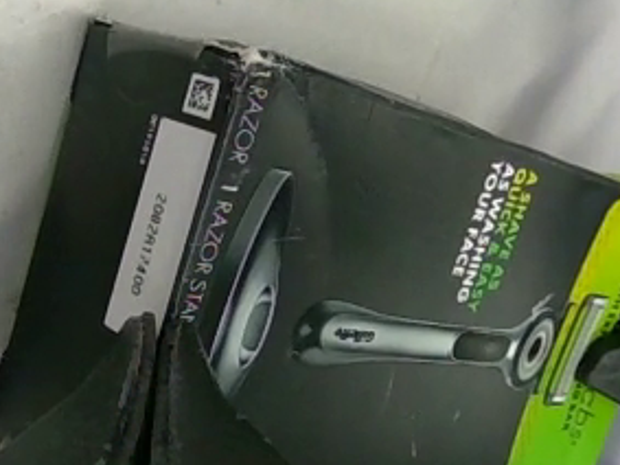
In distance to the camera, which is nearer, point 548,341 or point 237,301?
point 237,301

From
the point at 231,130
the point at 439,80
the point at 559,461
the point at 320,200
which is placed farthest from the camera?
the point at 439,80

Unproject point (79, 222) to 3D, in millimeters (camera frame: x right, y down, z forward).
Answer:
(-46, -2, 170)

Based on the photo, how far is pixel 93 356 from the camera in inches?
6.40

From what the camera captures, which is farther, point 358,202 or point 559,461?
point 559,461

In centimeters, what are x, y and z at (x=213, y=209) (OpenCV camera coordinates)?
(-1.7, -0.4, 14.8)

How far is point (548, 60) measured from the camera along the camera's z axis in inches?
15.93

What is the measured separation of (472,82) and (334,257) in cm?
19.0

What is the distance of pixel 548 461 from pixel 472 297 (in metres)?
0.079

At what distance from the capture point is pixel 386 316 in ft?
0.638

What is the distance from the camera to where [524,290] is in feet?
0.764

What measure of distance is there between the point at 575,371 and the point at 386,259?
102mm

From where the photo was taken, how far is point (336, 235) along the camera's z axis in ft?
0.573

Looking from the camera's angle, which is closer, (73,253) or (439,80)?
(73,253)

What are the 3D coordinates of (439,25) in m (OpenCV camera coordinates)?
(0.044, -0.072, 0.309)

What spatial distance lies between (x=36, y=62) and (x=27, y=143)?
0.017 m

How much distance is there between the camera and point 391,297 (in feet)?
0.636

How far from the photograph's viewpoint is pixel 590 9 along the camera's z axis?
42.9 centimetres

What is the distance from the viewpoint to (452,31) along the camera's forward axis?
31.8 cm

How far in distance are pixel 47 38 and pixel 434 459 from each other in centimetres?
14.1

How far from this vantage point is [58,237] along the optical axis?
0.575 ft

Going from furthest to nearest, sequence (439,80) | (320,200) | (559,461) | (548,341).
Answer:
(439,80) > (559,461) > (548,341) > (320,200)

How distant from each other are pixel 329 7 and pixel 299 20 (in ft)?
0.048
